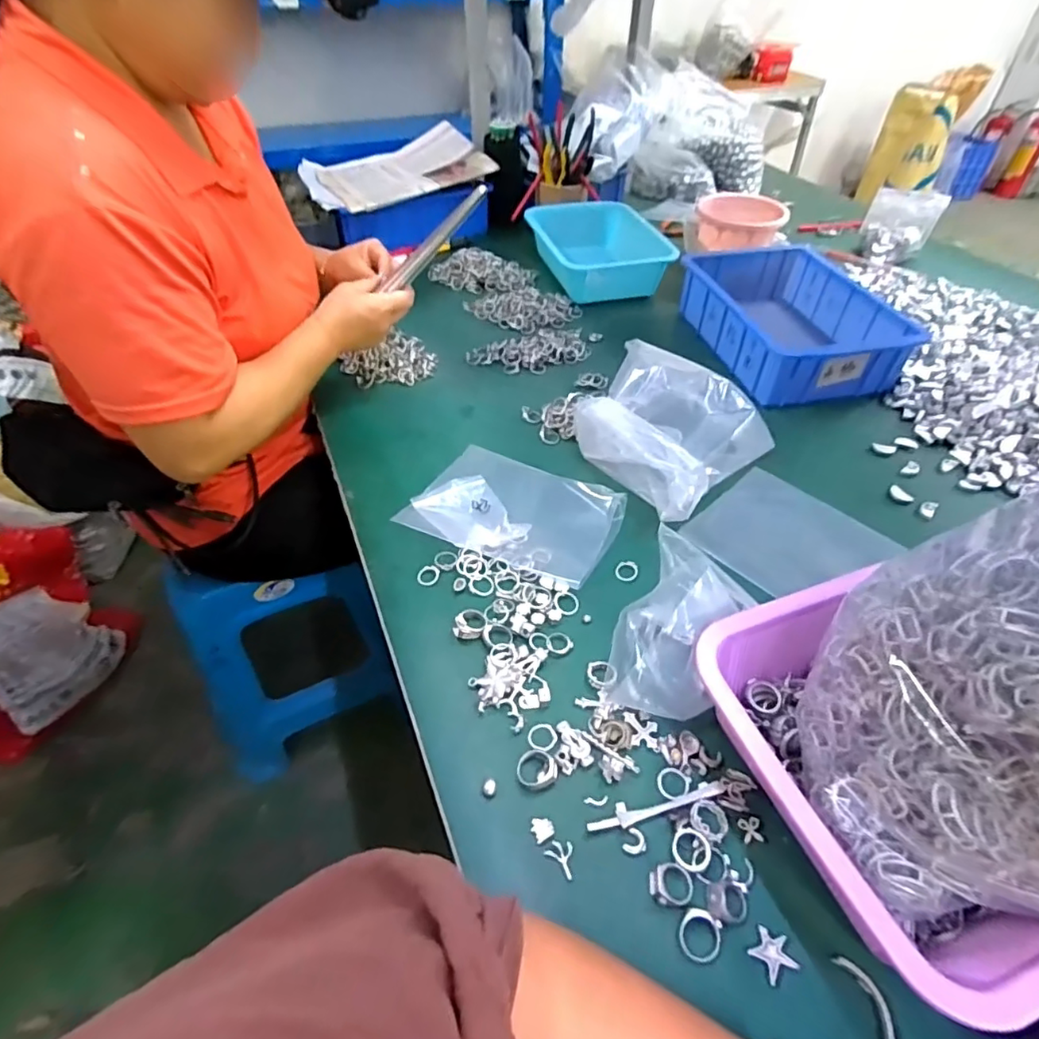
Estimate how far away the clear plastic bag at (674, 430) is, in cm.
60.1
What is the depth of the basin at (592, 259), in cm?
96.8
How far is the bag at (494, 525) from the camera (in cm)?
56.5
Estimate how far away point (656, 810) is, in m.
0.374
